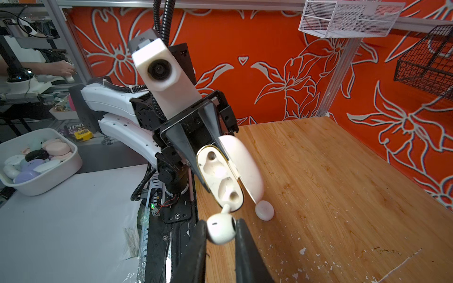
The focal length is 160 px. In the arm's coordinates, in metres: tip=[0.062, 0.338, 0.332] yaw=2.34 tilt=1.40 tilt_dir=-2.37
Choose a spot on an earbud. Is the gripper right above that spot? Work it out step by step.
Earbud: pixel (220, 222)
Going straight down, the gripper lands: below the image
Offset right in the image ~ 0.001 m
Offset up in the image ~ -0.002 m
Image right, in the arm's axes = (cos(yaw), sin(yaw)) = (cos(2.34), sin(2.34)) = (-0.696, 0.718)
Image up, in the arm's axes = (-sin(yaw), cos(yaw)) = (-0.718, -0.696)
Move = offset right * image right + offset up * image up = 0.001 * (-0.696, 0.718) + (-0.002) * (-0.718, -0.696) = (0.001, 0.002) m
New position = tip + move = (0.062, 0.338) + (0.001, 0.002) = (0.063, 0.340) m
Length of the move = sqrt(0.001**2 + 0.002**2) = 0.002 m
Lined up (within 0.02 m)? 0.002 < 0.02, so yes
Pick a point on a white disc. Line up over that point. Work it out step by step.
White disc: pixel (263, 208)
Going straight down, the gripper lands: below the image
Offset right in the image ~ 0.119 m
Offset up in the image ~ 0.184 m
Image right, in the arm's axes = (cos(yaw), sin(yaw)) = (cos(2.34), sin(2.34)) = (-0.696, 0.718)
Image up, in the arm's axes = (-sin(yaw), cos(yaw)) = (-0.718, -0.696)
Move = offset right * image right + offset up * image up = 0.119 * (-0.696, 0.718) + 0.184 * (-0.718, -0.696) = (-0.215, -0.043) m
New position = tip + move = (0.062, 0.338) + (-0.215, -0.043) = (-0.153, 0.295) m
Length of the move = sqrt((-0.215)**2 + (-0.043)**2) = 0.219 m
Lined up before moving (within 0.02 m)? 0.219 >= 0.02, so no
